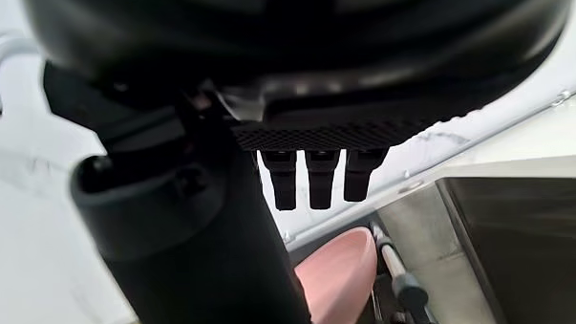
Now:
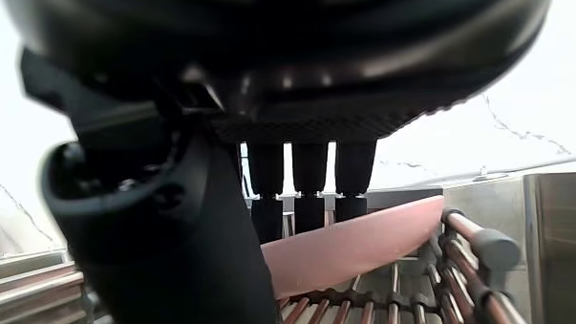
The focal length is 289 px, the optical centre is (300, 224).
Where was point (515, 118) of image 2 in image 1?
hidden
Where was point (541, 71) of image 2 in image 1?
hidden
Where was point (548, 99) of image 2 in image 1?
hidden
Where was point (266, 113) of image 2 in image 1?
on the gripper
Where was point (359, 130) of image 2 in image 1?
on the gripper
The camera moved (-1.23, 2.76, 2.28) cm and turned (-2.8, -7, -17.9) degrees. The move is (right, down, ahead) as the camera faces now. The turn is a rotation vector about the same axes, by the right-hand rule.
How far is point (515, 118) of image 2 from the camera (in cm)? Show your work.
Same point in image 1: hidden, so can't triangulate
Depth ≈ 36.4 cm
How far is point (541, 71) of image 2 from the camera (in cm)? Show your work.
Same point in image 1: hidden, so can't triangulate
Depth ≈ 34.9 cm
